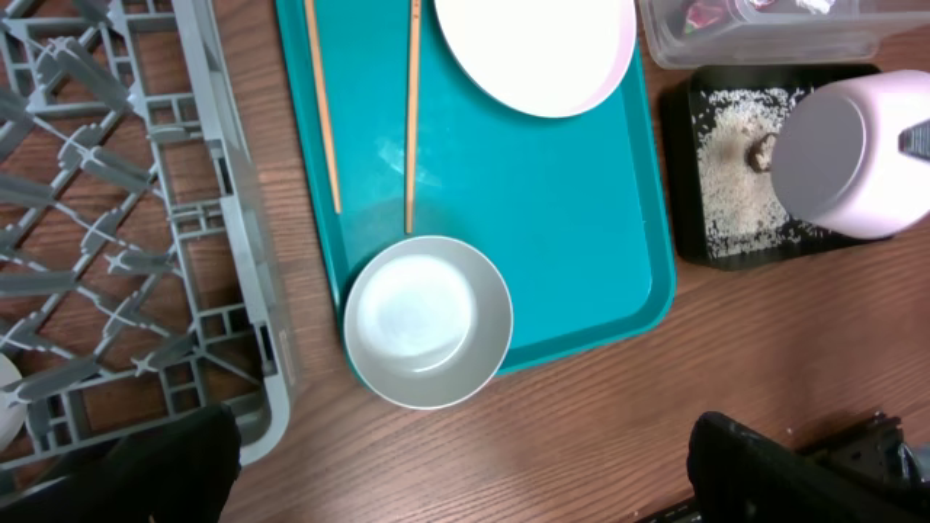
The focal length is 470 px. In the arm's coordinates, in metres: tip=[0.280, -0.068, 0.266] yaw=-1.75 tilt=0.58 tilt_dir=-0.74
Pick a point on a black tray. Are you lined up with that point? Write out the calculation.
Black tray: at (683, 103)
Going straight down, the gripper lands at: (349, 321)
Error right in the image ≈ 0.291 m
Error up in the image ≈ 0.188 m
Image right, in the arm's axes = (cos(yaw), sin(yaw)) = (cos(-1.75), sin(-1.75)) = (-0.178, -0.984)
Image up, in the arm's axes = (-sin(yaw), cos(yaw)) = (0.984, -0.178)
Move = error right × image right + error up × image up = 0.291 × (-0.178, -0.984) + 0.188 × (0.984, -0.178) = (0.133, -0.320) m
Target = tip + move = (0.280, -0.068) + (0.133, -0.320) = (0.413, -0.388) m
Length of the move = √(0.133² + (-0.320)²) = 0.347 m
Lined up (within 0.02 m)? 0.347 ≥ 0.02, so no
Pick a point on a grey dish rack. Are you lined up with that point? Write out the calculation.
Grey dish rack: at (76, 48)
Going straight down, the gripper lands at: (349, 321)
Error right in the image ≈ -0.141 m
Error up in the image ≈ 0.144 m
Image right, in the arm's axes = (cos(yaw), sin(yaw)) = (cos(-1.75), sin(-1.75)) = (-0.178, -0.984)
Image up, in the arm's axes = (-sin(yaw), cos(yaw)) = (0.984, -0.178)
Move = error right × image right + error up × image up = -0.141 × (-0.178, -0.984) + 0.144 × (0.984, -0.178) = (0.167, 0.113) m
Target = tip + move = (0.280, -0.068) + (0.167, 0.113) = (0.447, 0.045) m
Length of the move = √(0.167² + 0.113²) = 0.202 m
Lined up (within 0.02 m)? 0.202 ≥ 0.02, so no
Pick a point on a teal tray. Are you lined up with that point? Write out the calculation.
Teal tray: at (541, 188)
Going straight down, the gripper lands at: (349, 321)
Error right in the image ≈ 0.163 m
Error up in the image ≈ 0.107 m
Image right, in the arm's axes = (cos(yaw), sin(yaw)) = (cos(-1.75), sin(-1.75)) = (-0.178, -0.984)
Image up, in the arm's axes = (-sin(yaw), cos(yaw)) = (0.984, -0.178)
Move = error right × image right + error up × image up = 0.163 × (-0.178, -0.984) + 0.107 × (0.984, -0.178) = (0.076, -0.179) m
Target = tip + move = (0.280, -0.068) + (0.076, -0.179) = (0.356, -0.247) m
Length of the move = √(0.076² + (-0.179)²) = 0.194 m
Lined up (within 0.02 m)? 0.194 ≥ 0.02, so no
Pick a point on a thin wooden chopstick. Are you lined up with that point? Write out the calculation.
Thin wooden chopstick: at (317, 86)
Going straight down, the gripper lands at: (349, 321)
Error right in the image ≈ -0.022 m
Error up in the image ≈ 0.169 m
Image right, in the arm's axes = (cos(yaw), sin(yaw)) = (cos(-1.75), sin(-1.75)) = (-0.178, -0.984)
Image up, in the arm's axes = (-sin(yaw), cos(yaw)) = (0.984, -0.178)
Move = error right × image right + error up × image up = -0.022 × (-0.178, -0.984) + 0.169 × (0.984, -0.178) = (0.170, -0.008) m
Target = tip + move = (0.280, -0.068) + (0.170, -0.008) = (0.450, -0.076) m
Length of the move = √(0.170² + (-0.008)²) = 0.170 m
Lined up (within 0.02 m)? 0.170 ≥ 0.02, so no
